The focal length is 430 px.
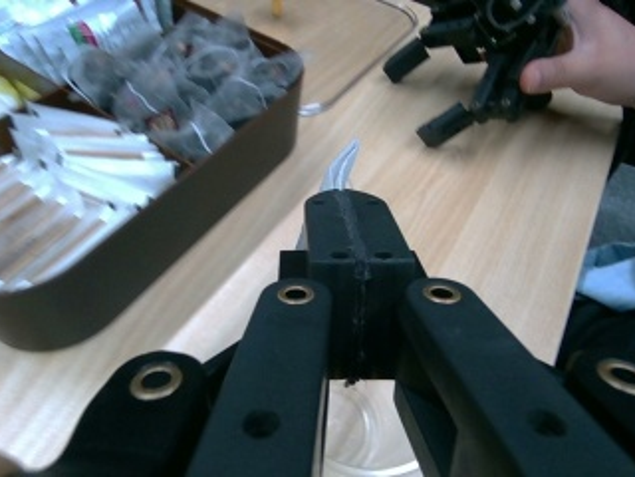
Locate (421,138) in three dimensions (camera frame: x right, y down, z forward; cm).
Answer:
(8.4, -8.1, 35.0)

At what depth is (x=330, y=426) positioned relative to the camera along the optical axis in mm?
219

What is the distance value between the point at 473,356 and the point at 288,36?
43.9cm

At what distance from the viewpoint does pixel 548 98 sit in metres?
0.40

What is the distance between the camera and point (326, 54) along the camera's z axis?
1.398ft

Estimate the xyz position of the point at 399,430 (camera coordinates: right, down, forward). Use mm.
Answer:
(43, 99, 222)

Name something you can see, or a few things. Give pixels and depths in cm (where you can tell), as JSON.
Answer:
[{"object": "sachet", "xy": [340, 171]}, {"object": "cup", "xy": [358, 438], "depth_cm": 21.8}]

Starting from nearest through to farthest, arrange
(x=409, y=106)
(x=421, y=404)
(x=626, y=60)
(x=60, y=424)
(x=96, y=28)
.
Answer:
(x=421, y=404), (x=60, y=424), (x=96, y=28), (x=626, y=60), (x=409, y=106)

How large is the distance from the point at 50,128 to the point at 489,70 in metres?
0.30

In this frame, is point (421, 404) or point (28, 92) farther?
point (28, 92)

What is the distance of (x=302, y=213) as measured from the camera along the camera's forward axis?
303 millimetres

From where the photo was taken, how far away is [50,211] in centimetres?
21.8

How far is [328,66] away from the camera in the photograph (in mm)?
414

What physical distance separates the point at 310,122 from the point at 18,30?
21.6cm

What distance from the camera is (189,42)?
1.016 feet

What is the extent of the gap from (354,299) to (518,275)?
0.24m

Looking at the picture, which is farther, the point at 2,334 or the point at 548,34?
the point at 548,34

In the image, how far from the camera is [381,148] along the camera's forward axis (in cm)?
35.5
